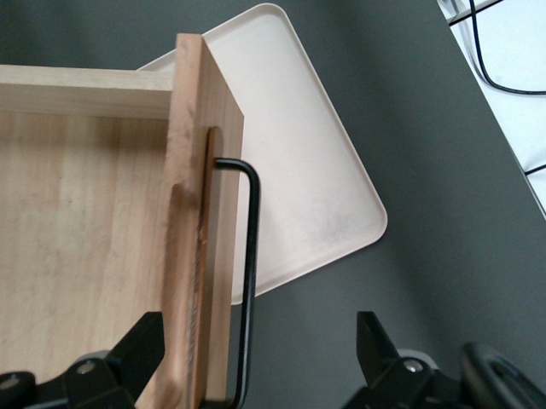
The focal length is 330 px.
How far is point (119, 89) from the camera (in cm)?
21.4
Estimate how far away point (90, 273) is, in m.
0.278
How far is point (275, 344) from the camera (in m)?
0.463
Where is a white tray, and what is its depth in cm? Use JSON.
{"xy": [322, 210], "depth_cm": 46.2}
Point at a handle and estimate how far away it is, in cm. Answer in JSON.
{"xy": [223, 164], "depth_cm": 20.7}
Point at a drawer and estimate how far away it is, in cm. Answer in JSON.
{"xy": [118, 212], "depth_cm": 27.8}
